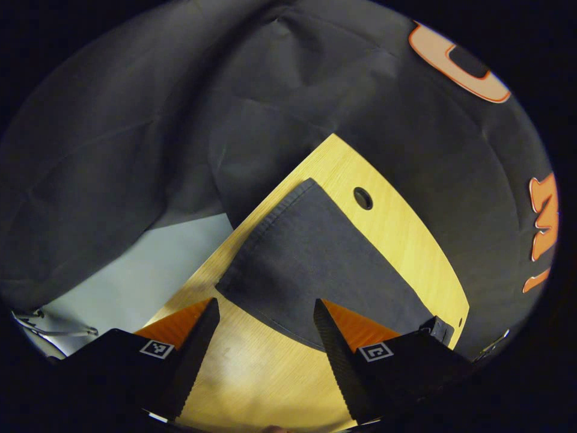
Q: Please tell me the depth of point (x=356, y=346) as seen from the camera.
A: 7.2 cm
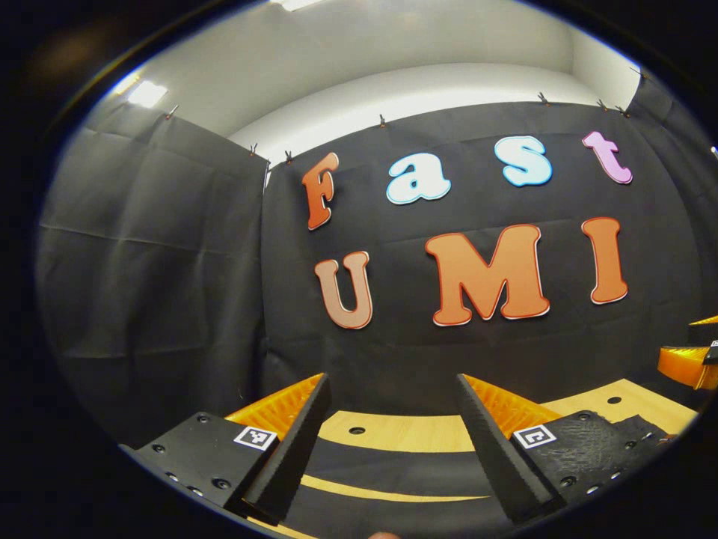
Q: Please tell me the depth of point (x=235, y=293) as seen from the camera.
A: 106.5 cm
